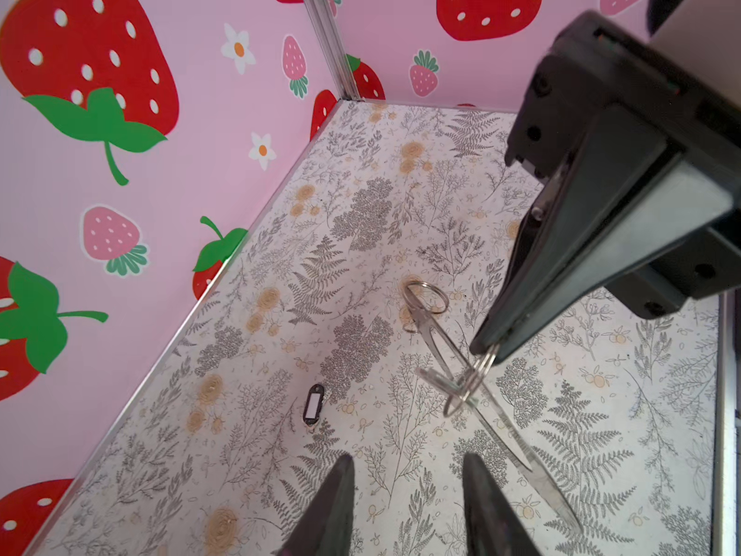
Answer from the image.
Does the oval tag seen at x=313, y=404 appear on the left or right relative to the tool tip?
It's left for the oval tag seen at x=313, y=404.
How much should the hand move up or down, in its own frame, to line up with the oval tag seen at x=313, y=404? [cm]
The gripper should go 22.1 centimeters down.
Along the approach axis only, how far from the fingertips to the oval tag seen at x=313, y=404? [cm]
Close to 24.7 centimeters.
